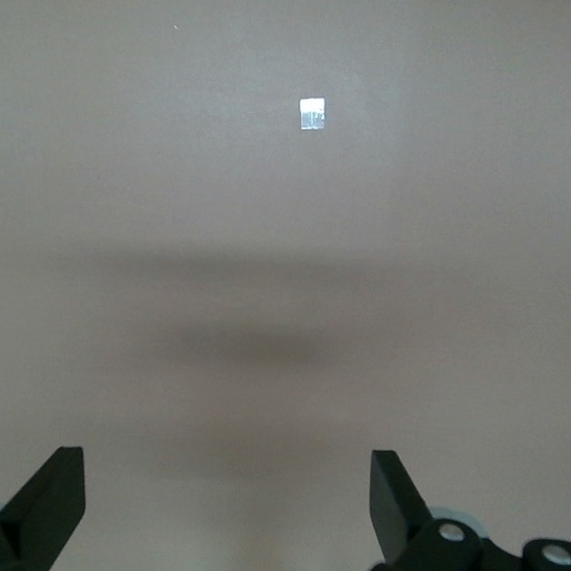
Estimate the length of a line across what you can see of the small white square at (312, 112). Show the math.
True size: about 3.2 cm
Edges: (312, 98), (312, 129)
Size in the image = 129 - 98 = 31 px
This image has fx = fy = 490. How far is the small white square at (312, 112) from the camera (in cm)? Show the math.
Distance from the camera = focal length * true size / size in the image = 490 * 3.2 / 31 = 50.6 cm
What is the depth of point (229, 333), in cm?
56.1
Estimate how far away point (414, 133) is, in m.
0.51
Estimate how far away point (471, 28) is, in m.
0.48
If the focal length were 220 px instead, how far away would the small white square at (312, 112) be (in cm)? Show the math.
Distance from the camera = focal length * true size / size in the image = 220 * 3.2 / 31 = 22.7 cm
